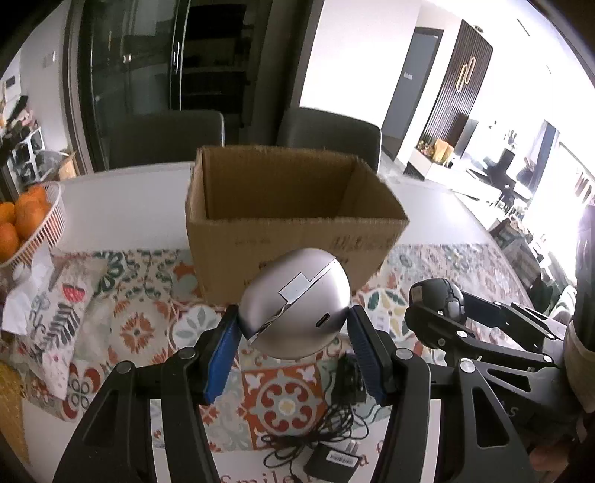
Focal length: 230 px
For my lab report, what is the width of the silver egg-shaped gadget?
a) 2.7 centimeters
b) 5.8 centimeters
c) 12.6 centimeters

b

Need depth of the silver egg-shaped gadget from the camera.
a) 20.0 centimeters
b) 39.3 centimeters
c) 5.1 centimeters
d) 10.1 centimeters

d

